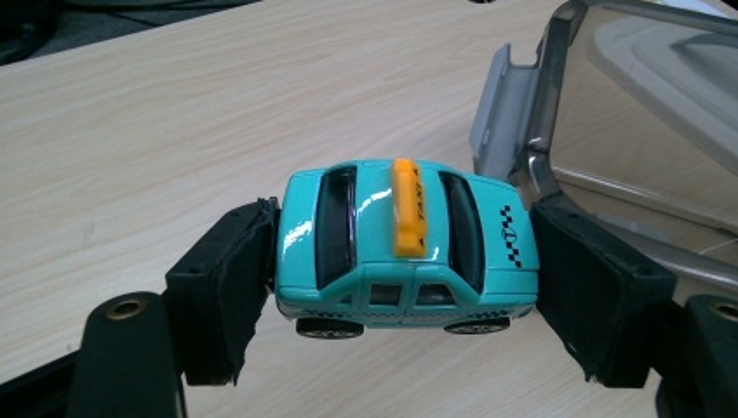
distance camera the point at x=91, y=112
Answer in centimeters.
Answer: Approx. 33.1 centimetres
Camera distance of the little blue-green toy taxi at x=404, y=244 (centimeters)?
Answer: Approx. 7.2 centimetres
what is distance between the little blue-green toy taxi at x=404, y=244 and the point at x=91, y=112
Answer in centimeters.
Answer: Approx. 37.3 centimetres
